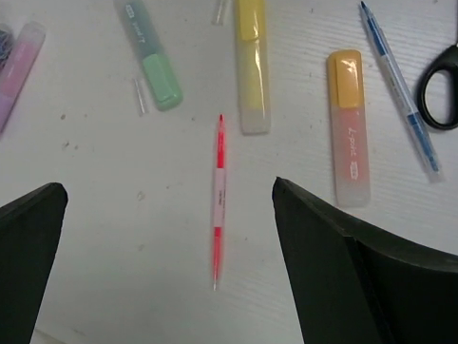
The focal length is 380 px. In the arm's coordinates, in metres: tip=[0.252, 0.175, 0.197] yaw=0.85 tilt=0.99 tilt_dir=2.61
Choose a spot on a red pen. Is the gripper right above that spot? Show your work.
Red pen: at (220, 168)
Spot straight below the gripper: (234, 181)
Offset right in the image ≈ -0.011 m
Offset up in the image ≈ 0.011 m
Image right, in the arm's axes = (cos(yaw), sin(yaw)) = (cos(0.85), sin(0.85)) = (0.660, 0.751)
Image up, in the arm's axes = (-sin(yaw), cos(yaw)) = (-0.751, 0.660)
Move = offset right * image right + offset up * image up = -0.011 * (0.660, 0.751) + 0.011 * (-0.751, 0.660) = (-0.016, -0.001) m
Goal = tip + move = (0.252, 0.175) + (-0.016, -0.001) = (0.236, 0.174) m
Distance to move = sqrt((-0.016)^2 + (-0.001)^2) = 0.016 m
Lined up (within 0.02 m)? 0.016 < 0.02, so yes
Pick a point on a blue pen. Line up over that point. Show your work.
Blue pen: at (387, 62)
Spot straight below the gripper: (234, 181)
Offset right in the image ≈ 0.118 m
Offset up in the image ≈ 0.087 m
Image right, in the arm's axes = (cos(yaw), sin(yaw)) = (cos(0.85), sin(0.85)) = (0.660, 0.751)
Image up, in the arm's axes = (-sin(yaw), cos(yaw)) = (-0.751, 0.660)
Move = offset right * image right + offset up * image up = 0.118 * (0.660, 0.751) + 0.087 * (-0.751, 0.660) = (0.013, 0.146) m
Goal = tip + move = (0.252, 0.175) + (0.013, 0.146) = (0.265, 0.321) m
Distance to move = sqrt(0.013^2 + 0.146^2) = 0.147 m
Lined up before moving (within 0.02 m)? 0.147 >= 0.02, so no
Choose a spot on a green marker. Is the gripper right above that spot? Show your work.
Green marker: at (148, 49)
Spot straight below the gripper: (234, 181)
Offset right in the image ≈ -0.069 m
Offset up in the image ≈ 0.113 m
Image right, in the arm's axes = (cos(yaw), sin(yaw)) = (cos(0.85), sin(0.85)) = (0.660, 0.751)
Image up, in the arm's axes = (-sin(yaw), cos(yaw)) = (-0.751, 0.660)
Move = offset right * image right + offset up * image up = -0.069 * (0.660, 0.751) + 0.113 * (-0.751, 0.660) = (-0.130, 0.023) m
Goal = tip + move = (0.252, 0.175) + (-0.130, 0.023) = (0.122, 0.198) m
Distance to move = sqrt((-0.130)^2 + 0.023^2) = 0.132 m
Lined up (within 0.02 m)? 0.132 >= 0.02, so no
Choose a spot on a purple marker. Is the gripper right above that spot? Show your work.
Purple marker: at (30, 40)
Spot straight below the gripper: (234, 181)
Offset right in the image ≈ -0.192 m
Offset up in the image ≈ 0.136 m
Image right, in the arm's axes = (cos(yaw), sin(yaw)) = (cos(0.85), sin(0.85)) = (0.660, 0.751)
Image up, in the arm's axes = (-sin(yaw), cos(yaw)) = (-0.751, 0.660)
Move = offset right * image right + offset up * image up = -0.192 * (0.660, 0.751) + 0.136 * (-0.751, 0.660) = (-0.229, -0.054) m
Goal = tip + move = (0.252, 0.175) + (-0.229, -0.054) = (0.023, 0.121) m
Distance to move = sqrt((-0.229)^2 + (-0.054)^2) = 0.235 m
Lined up (within 0.02 m)? 0.235 >= 0.02, so no
